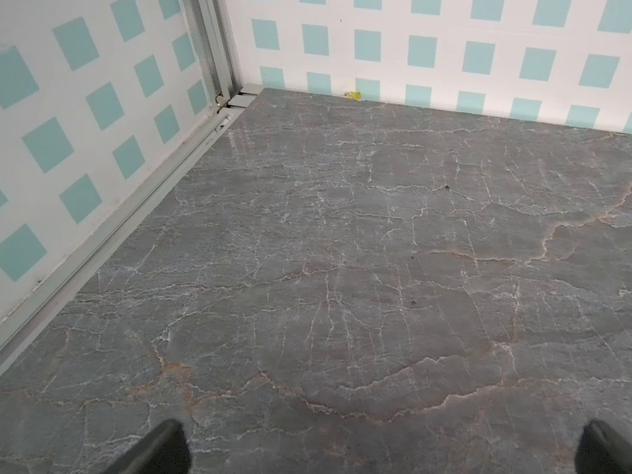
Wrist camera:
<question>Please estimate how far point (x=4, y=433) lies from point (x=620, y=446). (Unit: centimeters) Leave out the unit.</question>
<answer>26.0</answer>
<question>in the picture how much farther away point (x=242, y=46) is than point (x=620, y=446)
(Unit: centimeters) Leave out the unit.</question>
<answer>40.1</answer>
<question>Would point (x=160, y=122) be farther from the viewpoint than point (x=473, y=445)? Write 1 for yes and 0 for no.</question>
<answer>1</answer>
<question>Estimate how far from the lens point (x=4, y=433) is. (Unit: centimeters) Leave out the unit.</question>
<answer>21.9</answer>
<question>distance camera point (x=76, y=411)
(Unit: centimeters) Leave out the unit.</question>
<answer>22.1</answer>
